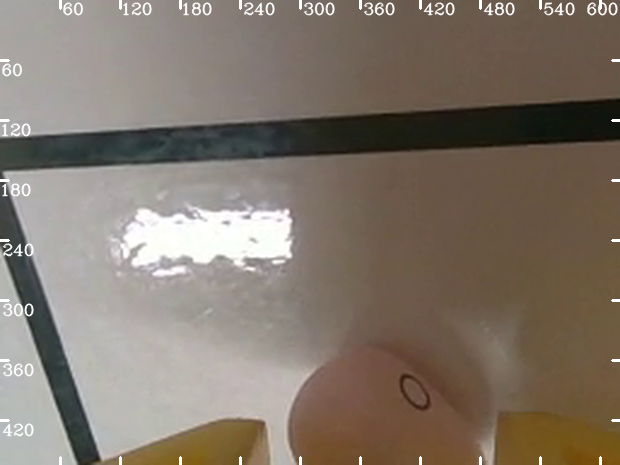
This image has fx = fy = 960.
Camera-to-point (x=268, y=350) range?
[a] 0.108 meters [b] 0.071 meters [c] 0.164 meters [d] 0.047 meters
[a]
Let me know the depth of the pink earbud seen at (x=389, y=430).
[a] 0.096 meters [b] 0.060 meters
[a]
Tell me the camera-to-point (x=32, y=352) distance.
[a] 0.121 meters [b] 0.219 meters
[a]
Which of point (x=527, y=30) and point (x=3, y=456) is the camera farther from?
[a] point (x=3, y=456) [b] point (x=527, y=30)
[a]
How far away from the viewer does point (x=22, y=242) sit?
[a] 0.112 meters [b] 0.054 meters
[a]
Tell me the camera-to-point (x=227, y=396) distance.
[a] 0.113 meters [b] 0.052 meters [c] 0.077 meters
[a]
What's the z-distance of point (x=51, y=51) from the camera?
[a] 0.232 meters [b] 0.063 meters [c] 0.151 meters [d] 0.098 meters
[d]
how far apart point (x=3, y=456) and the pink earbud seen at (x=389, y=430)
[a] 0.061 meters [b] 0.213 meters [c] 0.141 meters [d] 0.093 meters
[a]
